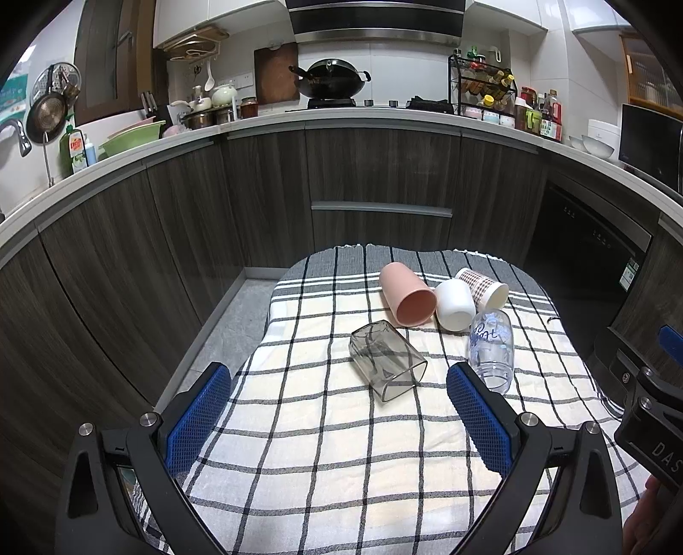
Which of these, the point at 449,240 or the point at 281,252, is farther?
the point at 281,252

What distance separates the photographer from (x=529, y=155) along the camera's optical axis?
0.75 meters

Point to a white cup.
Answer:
[456, 304]

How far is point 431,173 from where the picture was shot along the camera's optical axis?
91.3 cm

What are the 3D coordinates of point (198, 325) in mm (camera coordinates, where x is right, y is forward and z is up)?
(-576, 960, -144)

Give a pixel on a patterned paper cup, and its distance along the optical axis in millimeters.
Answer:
(485, 287), 401 millimeters

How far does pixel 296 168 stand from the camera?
0.98 m

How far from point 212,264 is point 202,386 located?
1.08m

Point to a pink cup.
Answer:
(406,300)

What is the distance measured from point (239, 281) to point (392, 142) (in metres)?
0.98

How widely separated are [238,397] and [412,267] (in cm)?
43.6

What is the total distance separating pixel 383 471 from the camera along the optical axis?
0.782ft

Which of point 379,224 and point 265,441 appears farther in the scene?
point 379,224

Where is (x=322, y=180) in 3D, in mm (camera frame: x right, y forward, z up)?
(-65, 1006, 449)

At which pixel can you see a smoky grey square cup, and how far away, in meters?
(386, 361), 0.308 meters

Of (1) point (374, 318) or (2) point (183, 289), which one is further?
(2) point (183, 289)

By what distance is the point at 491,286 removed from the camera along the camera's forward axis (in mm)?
393

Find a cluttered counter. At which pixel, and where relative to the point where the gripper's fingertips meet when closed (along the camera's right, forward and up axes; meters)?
(265, 122), offset (-0.291, 0.723, 0.699)

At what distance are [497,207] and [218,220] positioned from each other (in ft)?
3.97

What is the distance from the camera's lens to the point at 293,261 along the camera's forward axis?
4.166ft

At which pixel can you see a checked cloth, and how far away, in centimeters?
(325, 448), 26.5 centimeters

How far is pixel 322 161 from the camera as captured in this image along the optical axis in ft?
3.13

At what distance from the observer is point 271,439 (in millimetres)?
271
